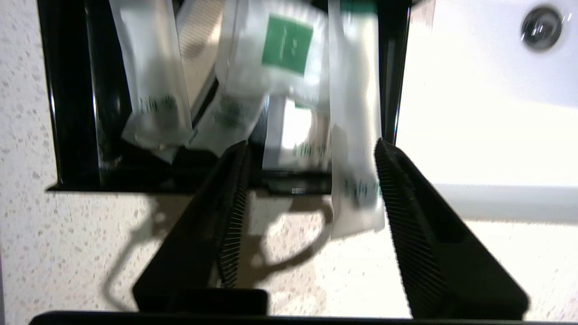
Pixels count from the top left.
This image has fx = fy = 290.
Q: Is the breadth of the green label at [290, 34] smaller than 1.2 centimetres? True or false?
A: False.
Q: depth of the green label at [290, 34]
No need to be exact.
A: 7 inches.
